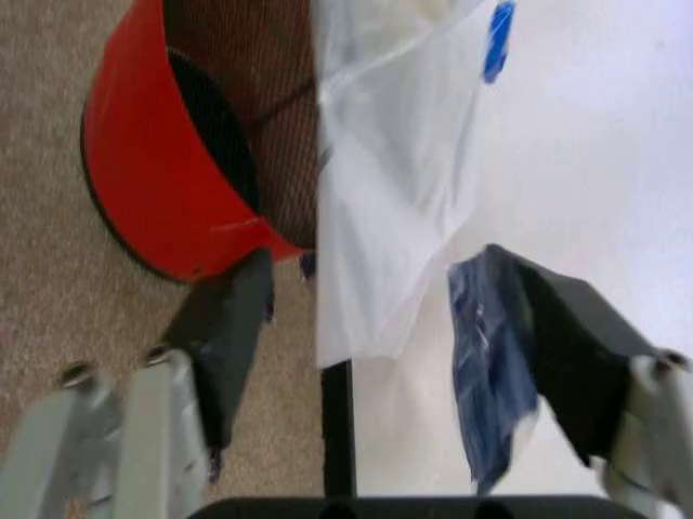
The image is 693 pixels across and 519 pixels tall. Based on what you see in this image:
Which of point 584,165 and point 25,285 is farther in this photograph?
point 584,165

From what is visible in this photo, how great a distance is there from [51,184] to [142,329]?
0.387 feet

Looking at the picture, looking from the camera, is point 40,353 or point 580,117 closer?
point 40,353

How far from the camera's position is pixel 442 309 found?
16.37 inches

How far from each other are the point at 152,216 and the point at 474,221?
33.1cm

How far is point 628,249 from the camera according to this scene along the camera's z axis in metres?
0.323

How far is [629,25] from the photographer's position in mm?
352

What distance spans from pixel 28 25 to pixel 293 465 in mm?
434

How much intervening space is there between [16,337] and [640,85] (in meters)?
0.566

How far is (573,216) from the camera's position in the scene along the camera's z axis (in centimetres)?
35.3

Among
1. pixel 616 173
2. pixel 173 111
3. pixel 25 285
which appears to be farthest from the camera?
pixel 616 173

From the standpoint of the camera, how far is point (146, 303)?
335mm

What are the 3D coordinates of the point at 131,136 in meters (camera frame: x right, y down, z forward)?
(-0.141, -0.063, 0.233)

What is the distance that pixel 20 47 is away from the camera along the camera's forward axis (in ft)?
0.956

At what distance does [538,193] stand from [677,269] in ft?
0.408

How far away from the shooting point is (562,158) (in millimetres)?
367

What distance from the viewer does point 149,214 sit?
25.9 centimetres

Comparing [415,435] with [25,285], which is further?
[415,435]

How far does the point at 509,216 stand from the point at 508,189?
0.079 feet

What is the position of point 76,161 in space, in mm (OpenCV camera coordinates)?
(-237, -68, 311)

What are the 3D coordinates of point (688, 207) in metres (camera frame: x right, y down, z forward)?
(0.303, -0.036, 0.304)

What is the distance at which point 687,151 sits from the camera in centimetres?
31.1

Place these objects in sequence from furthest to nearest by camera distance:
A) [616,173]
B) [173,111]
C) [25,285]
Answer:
[616,173]
[25,285]
[173,111]
